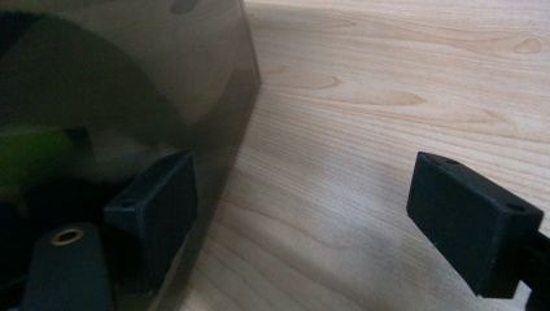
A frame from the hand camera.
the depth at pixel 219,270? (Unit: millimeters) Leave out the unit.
126
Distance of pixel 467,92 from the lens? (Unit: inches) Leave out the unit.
5.9
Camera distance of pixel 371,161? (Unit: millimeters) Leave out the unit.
139
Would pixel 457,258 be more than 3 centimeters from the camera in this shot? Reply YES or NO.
YES
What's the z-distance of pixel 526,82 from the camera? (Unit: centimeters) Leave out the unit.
14.5
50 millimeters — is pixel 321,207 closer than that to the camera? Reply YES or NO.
NO
